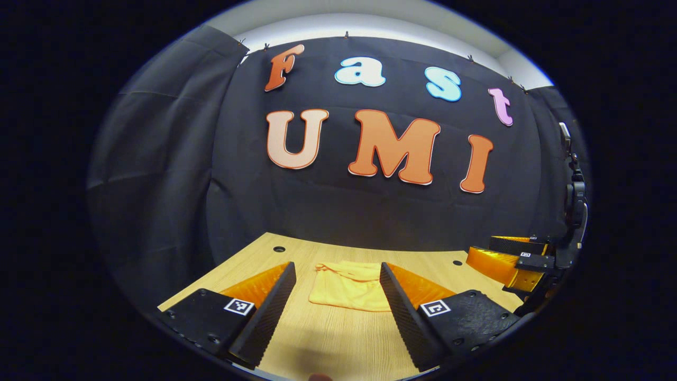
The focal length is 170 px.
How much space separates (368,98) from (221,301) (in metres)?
0.845

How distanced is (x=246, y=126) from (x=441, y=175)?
102.2 centimetres

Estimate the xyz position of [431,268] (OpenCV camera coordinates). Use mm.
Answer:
(415, 373, 610)

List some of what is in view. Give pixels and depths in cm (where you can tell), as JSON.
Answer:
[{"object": "yellow shirt", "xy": [346, 288], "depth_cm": 48.4}, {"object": "wooden table", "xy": [328, 338]}]

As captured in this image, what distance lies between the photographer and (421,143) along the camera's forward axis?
25.55 inches

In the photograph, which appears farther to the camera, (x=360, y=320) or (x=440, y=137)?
(x=440, y=137)

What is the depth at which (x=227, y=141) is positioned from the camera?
0.715 meters

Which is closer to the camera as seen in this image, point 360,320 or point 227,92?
point 360,320

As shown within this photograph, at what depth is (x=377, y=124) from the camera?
0.665 meters

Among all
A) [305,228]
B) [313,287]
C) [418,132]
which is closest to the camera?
[313,287]

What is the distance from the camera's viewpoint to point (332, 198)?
0.772 meters

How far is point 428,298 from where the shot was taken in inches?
3.23

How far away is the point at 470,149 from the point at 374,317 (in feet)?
2.947

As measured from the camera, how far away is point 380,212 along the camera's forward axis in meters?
0.757

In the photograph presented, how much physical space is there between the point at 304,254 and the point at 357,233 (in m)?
0.275

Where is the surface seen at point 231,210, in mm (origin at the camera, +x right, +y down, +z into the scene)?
(-589, 102, 794)

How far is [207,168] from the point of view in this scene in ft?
2.318

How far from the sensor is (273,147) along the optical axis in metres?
0.754
